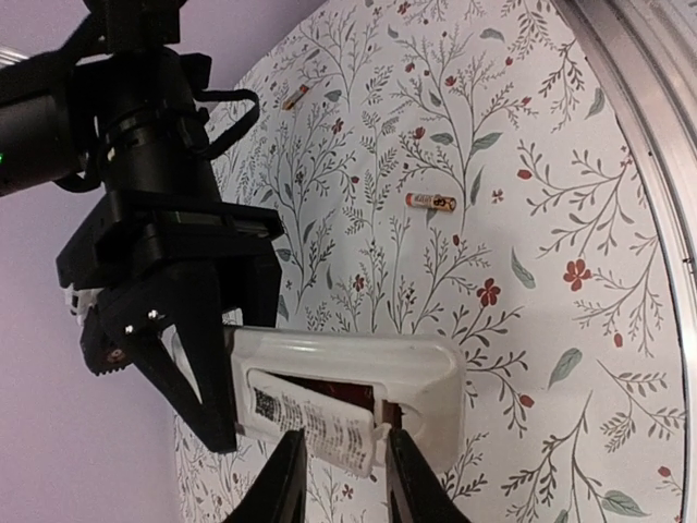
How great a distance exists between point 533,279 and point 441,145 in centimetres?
13.5

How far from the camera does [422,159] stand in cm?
30.4

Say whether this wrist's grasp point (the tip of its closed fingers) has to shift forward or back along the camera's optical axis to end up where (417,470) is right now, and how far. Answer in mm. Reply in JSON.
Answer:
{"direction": "back", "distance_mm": 21}

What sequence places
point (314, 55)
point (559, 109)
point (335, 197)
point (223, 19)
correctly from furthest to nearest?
1. point (223, 19)
2. point (314, 55)
3. point (335, 197)
4. point (559, 109)

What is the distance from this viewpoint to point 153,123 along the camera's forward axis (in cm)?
15.0

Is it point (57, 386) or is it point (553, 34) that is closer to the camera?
point (553, 34)

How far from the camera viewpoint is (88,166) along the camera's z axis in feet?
0.523

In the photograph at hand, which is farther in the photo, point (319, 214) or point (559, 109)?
point (319, 214)

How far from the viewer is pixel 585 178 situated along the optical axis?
0.671ft

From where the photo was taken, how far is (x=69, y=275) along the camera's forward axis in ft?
0.410

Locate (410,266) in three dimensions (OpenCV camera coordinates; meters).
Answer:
(0.052, 0.008, 0.294)

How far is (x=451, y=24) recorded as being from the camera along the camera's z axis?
30.4 cm

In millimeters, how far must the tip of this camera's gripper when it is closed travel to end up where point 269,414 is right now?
46

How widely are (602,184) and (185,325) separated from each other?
0.244 m

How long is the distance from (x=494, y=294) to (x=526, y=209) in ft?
0.204

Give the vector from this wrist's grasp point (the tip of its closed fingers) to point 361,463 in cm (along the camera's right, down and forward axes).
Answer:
(0.5, 1.7, 1.9)

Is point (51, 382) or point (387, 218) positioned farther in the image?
point (51, 382)

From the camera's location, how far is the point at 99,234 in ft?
0.366

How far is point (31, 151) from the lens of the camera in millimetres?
133

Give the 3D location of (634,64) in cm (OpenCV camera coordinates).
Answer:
(20.1, -13.3, 18.1)

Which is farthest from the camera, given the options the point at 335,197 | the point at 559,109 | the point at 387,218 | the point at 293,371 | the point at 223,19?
the point at 223,19

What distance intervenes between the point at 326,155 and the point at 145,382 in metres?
0.530

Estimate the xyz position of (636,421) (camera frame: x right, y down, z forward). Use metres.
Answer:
(0.168, 0.095, 0.154)

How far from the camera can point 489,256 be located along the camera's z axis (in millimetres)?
247

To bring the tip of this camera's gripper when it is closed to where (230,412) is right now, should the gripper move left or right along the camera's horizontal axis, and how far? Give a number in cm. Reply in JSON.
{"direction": "left", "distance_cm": 4.6}

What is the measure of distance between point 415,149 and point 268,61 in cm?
40.0

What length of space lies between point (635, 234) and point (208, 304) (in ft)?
0.759
